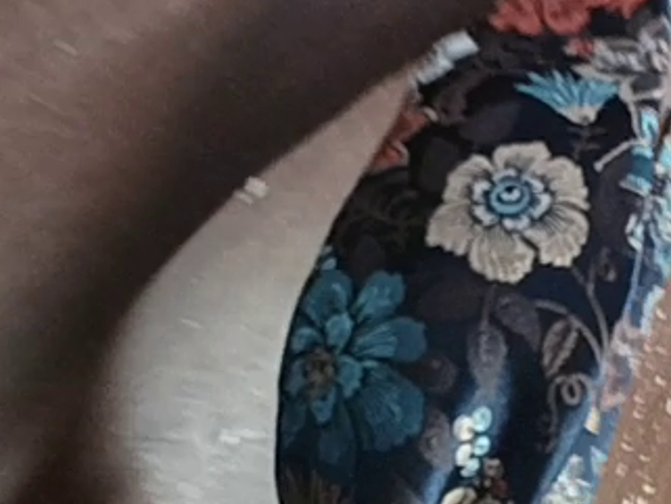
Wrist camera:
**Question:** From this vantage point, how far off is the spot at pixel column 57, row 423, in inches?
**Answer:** 4.2 inches

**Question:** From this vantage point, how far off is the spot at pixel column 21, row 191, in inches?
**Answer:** 4.1 inches

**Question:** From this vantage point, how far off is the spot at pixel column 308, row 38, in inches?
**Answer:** 5.7 inches

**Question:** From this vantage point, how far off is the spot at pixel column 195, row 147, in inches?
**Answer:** 4.9 inches

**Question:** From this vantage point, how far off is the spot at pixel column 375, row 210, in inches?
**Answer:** 4.3 inches

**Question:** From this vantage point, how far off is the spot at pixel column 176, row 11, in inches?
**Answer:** 4.8 inches

